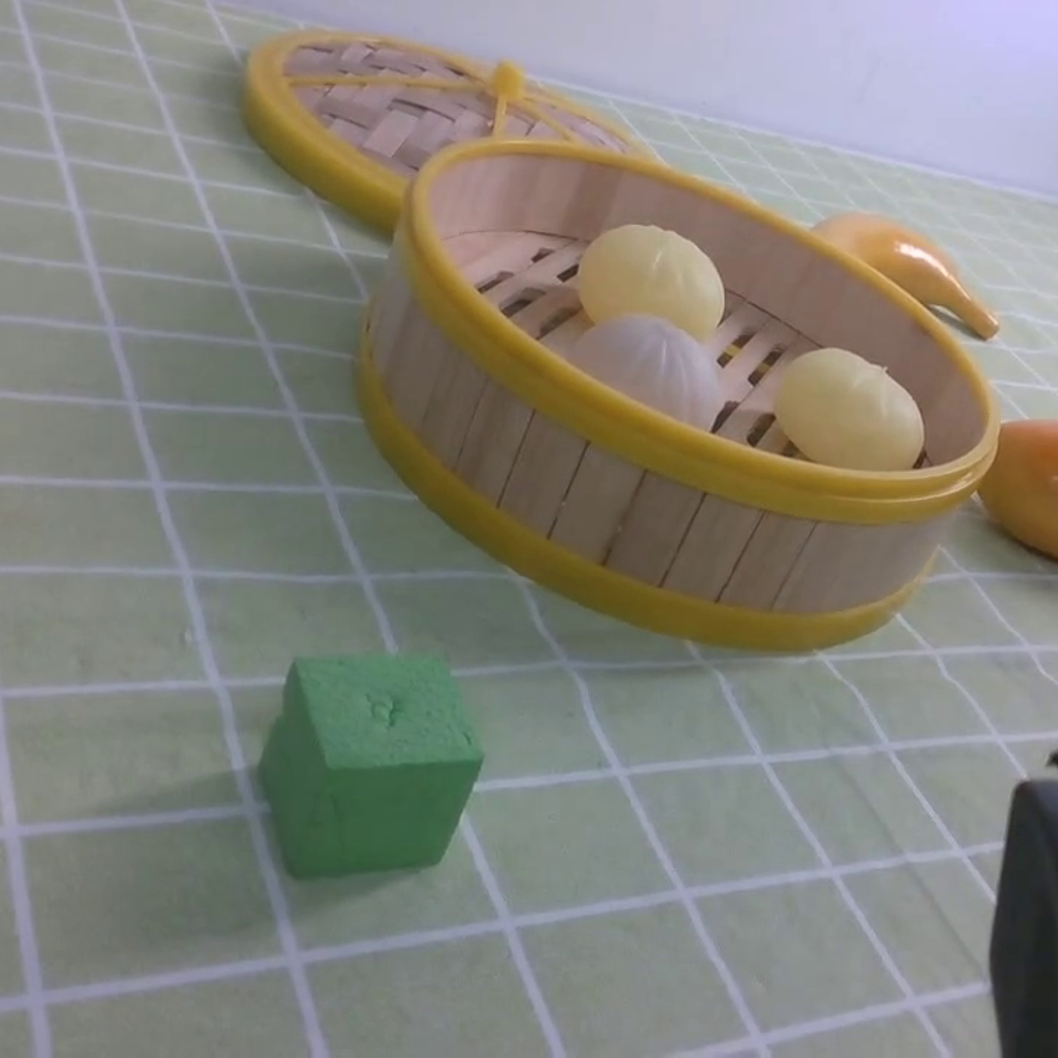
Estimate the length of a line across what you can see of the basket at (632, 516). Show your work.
Actual size ≈ 19.5 cm
Edges: (386, 268), (943, 535)
Apparent size = sqrt((943 - 386)^2 + (535 - 268)^2) = 618 px
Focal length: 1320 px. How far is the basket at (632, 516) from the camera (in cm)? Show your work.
Depth = focal length * actual size / apparent size = 1320 * 19.5 / 618 = 41.7 cm
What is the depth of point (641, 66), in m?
0.834
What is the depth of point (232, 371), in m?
0.422
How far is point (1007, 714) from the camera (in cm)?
43.6
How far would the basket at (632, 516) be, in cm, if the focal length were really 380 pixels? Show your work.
Depth = focal length * actual size / apparent size = 380 * 19.5 / 618 = 12.0 cm
